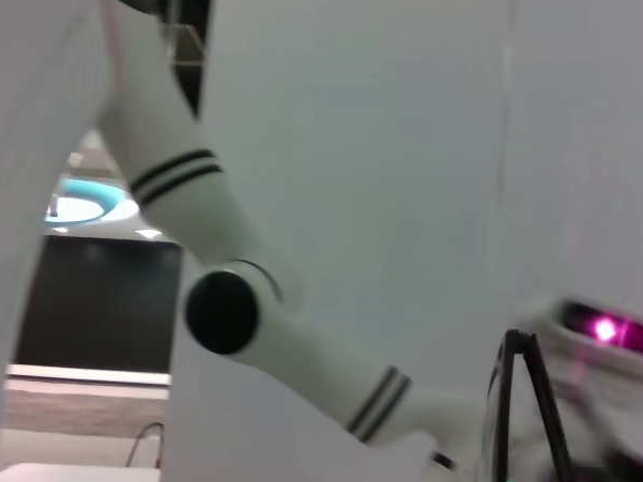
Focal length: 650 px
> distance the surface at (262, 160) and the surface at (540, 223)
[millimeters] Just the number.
341
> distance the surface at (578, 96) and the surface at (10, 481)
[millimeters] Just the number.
1049
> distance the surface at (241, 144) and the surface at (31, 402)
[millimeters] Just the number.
4503
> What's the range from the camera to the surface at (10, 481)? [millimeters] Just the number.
1090
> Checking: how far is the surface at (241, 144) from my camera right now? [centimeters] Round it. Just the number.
80
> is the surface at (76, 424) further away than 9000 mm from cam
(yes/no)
no
